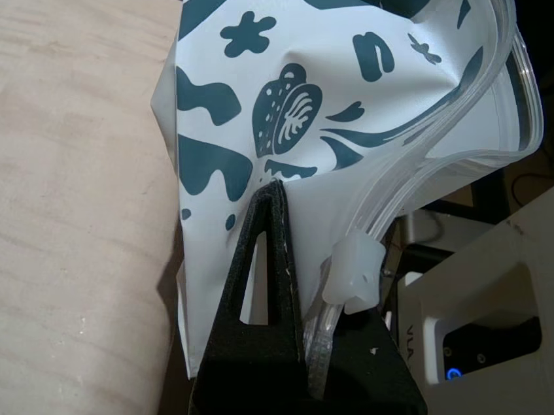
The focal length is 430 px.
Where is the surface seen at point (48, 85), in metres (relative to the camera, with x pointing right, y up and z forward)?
(-0.143, 0.077, 0.256)

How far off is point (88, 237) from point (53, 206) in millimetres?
26

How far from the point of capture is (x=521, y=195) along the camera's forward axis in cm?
142.5

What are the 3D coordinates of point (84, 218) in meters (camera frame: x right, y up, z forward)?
(-0.103, -0.006, 0.219)

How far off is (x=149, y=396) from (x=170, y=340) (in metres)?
0.029

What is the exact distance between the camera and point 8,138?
23.0cm

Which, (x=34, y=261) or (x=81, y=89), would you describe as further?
(x=81, y=89)

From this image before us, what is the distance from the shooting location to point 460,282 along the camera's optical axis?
1.228 feet

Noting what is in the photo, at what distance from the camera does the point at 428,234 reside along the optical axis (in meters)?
0.506

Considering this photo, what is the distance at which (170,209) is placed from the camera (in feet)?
0.788

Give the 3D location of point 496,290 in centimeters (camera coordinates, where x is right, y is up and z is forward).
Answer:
(16.9, -6.5, 34.1)

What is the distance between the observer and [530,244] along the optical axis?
0.979 feet

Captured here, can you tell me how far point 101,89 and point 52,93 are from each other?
0.095 ft

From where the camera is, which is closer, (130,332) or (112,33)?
(130,332)

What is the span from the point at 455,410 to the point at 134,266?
0.915 ft

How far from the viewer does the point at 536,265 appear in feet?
0.952

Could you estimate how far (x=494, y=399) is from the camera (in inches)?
11.79

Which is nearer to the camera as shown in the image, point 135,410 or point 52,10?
point 135,410

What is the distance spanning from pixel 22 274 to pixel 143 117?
0.118m

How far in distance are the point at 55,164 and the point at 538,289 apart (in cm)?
30.6

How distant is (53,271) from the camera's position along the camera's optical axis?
0.662ft
